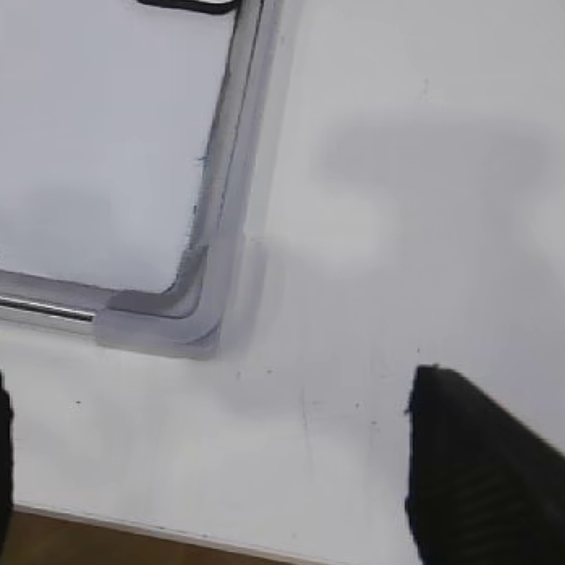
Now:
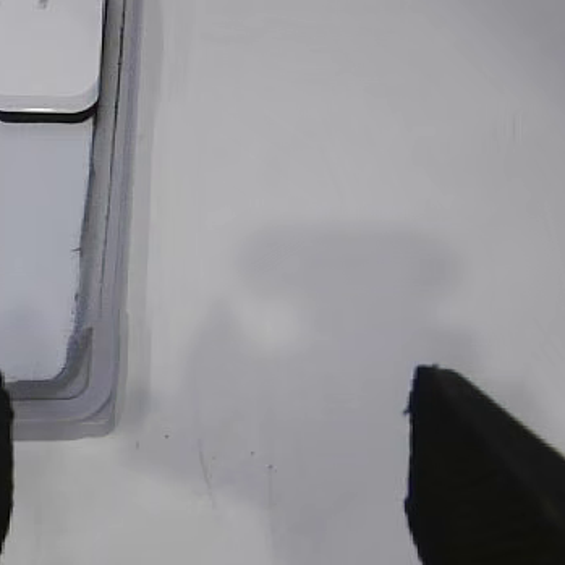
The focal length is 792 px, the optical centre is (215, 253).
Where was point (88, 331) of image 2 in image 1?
[203, 249]
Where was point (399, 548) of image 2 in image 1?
hidden
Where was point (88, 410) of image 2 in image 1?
[193, 334]
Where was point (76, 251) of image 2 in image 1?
[201, 160]
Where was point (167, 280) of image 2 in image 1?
[291, 204]
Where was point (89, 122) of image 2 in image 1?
[232, 15]
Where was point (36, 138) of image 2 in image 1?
[173, 26]
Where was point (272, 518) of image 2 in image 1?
[369, 478]
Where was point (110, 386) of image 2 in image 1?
[220, 311]
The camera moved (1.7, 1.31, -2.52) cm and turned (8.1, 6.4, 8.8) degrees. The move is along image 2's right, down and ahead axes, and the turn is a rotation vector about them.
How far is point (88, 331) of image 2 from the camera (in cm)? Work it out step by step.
In image 1: (203, 249)
Lens distortion: small
Corrected for the turn = (203, 249) rotated by (-8.1, -6.4, -8.8) degrees = (122, 371)
Parallax in y = 371 - 331 = 40 px
Pixels from centre = 371 - 253 = 118 px
Depth = (focal length * move down - pixels from centre * move ahead) / parallax = (792 * 1.31 - 118 * (-2.52)) / 40 = (1037.52 - (-297.36)) / 40 = 1334.88 / 40 = 33.4 cm
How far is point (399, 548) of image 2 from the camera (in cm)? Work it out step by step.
In image 1: hidden, so can't triangulate
Depth by eye ~ 30.2 cm
